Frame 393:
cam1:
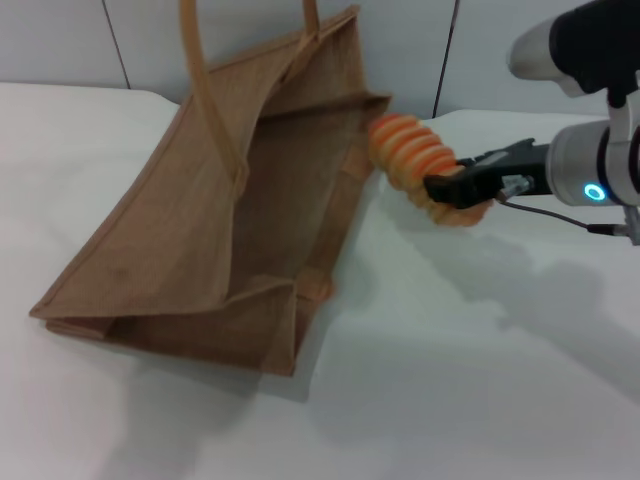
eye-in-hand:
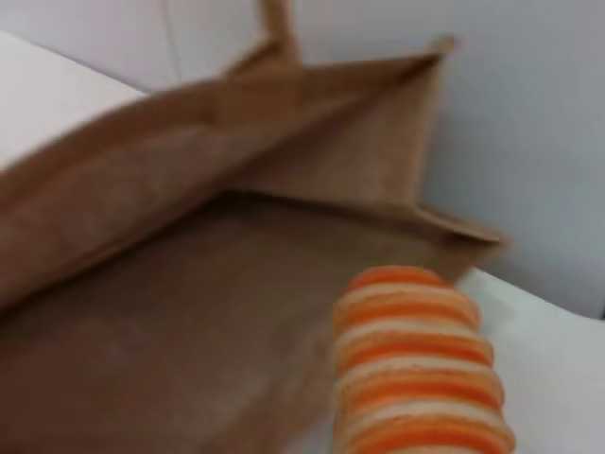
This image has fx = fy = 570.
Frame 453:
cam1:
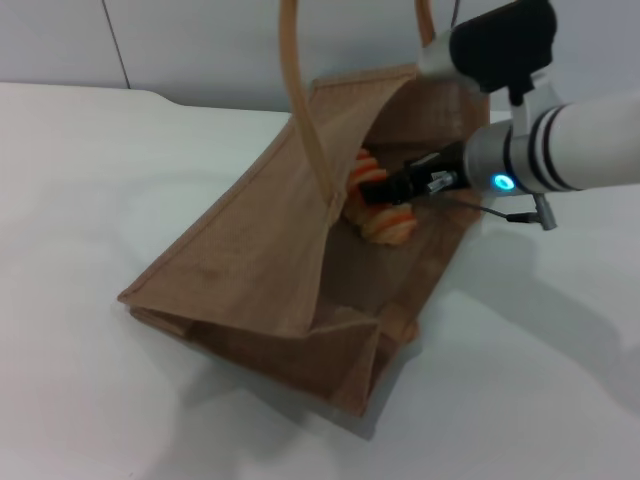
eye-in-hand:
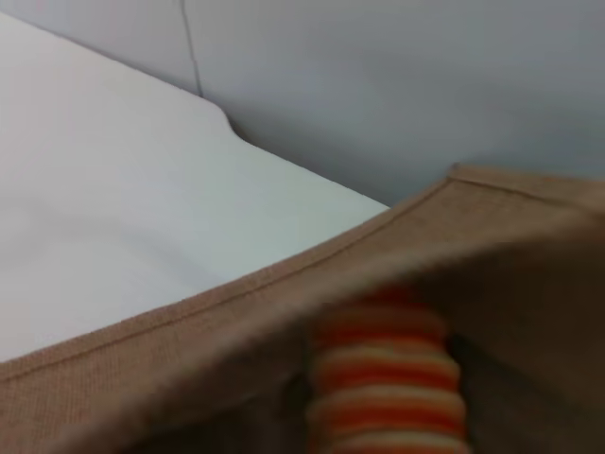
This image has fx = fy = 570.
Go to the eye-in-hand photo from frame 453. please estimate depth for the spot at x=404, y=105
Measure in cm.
approximately 33.0 centimetres

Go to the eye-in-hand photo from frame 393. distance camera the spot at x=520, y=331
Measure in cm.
approximately 35.4 centimetres

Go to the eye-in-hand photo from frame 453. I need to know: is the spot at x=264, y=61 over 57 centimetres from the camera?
no

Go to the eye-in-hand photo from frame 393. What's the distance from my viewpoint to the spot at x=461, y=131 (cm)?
approximately 36.2 centimetres

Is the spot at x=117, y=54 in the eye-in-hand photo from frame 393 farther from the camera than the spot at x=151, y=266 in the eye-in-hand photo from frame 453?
yes

